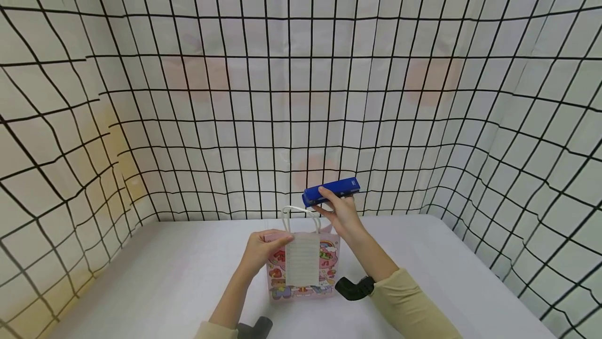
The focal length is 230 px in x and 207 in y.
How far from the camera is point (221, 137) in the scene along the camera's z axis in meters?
0.643

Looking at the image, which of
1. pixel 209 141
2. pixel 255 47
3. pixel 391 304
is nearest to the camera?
pixel 391 304

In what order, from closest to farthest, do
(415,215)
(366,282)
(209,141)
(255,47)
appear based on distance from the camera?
(366,282) < (255,47) < (209,141) < (415,215)

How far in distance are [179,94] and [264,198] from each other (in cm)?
40.6

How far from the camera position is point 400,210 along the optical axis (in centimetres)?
79.2

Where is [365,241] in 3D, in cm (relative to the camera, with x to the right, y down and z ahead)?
(11.7, 13.2, 38.1)

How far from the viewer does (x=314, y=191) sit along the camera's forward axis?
48.5 cm

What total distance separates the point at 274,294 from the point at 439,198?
25.61 inches

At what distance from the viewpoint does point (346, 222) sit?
15.78 inches

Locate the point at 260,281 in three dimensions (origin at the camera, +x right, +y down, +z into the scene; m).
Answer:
(-0.078, 0.269, 0.497)

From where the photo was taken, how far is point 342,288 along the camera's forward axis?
375 millimetres

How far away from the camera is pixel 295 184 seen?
71.9 cm

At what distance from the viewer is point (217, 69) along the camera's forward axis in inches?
22.15

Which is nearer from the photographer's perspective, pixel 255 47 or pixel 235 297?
pixel 235 297

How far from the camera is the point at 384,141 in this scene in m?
0.658

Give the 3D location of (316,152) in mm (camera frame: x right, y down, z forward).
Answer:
(60, -60, 676)

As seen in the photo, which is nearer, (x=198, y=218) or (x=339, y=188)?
(x=339, y=188)

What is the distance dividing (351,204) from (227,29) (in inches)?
20.20

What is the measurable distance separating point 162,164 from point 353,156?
0.573 m

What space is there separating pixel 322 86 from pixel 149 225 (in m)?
0.707

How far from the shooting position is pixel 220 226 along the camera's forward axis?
72.2 cm

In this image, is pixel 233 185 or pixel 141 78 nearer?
pixel 141 78

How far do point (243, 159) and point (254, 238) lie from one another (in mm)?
324
